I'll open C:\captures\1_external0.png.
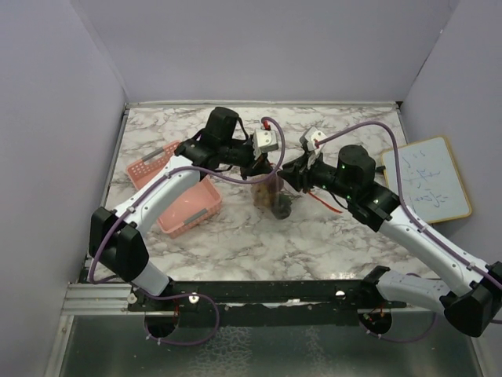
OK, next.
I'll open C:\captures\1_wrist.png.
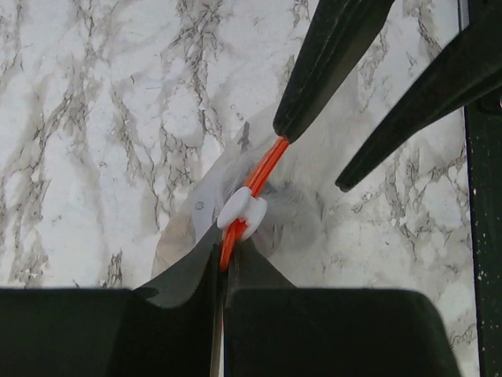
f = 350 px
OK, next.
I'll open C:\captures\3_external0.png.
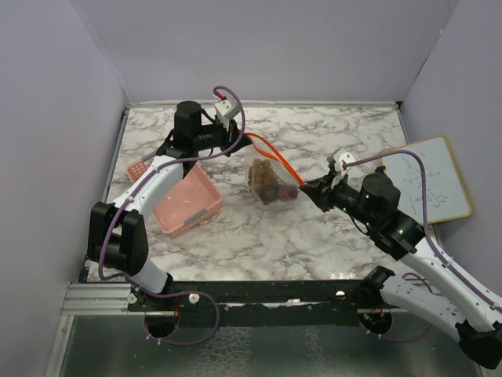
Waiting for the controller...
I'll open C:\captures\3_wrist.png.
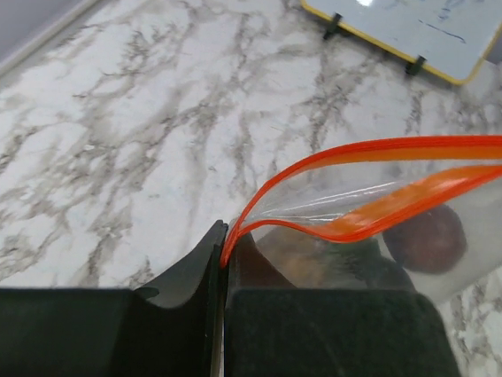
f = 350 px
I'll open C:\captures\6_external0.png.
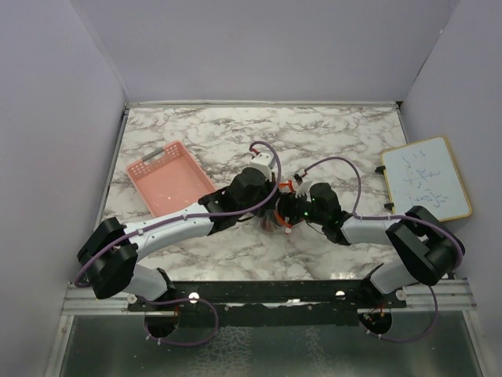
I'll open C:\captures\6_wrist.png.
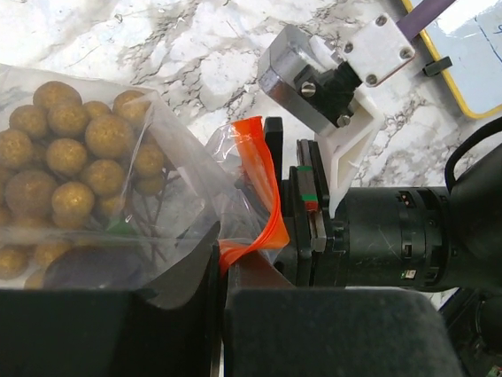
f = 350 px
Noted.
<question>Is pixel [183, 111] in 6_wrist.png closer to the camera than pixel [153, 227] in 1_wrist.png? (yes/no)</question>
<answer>Yes</answer>
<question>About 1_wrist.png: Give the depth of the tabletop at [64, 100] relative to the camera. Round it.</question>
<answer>16 inches</answer>
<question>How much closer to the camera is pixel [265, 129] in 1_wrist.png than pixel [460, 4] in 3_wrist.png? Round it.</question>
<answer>5 inches</answer>
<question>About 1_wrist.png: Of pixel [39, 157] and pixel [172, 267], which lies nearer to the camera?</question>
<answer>Pixel [172, 267]</answer>
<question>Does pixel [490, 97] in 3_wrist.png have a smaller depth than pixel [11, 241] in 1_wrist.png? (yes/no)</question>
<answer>No</answer>
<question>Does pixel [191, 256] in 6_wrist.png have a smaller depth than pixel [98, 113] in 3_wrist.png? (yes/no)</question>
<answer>Yes</answer>
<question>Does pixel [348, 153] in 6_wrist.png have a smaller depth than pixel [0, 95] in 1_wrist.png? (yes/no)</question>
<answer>Yes</answer>
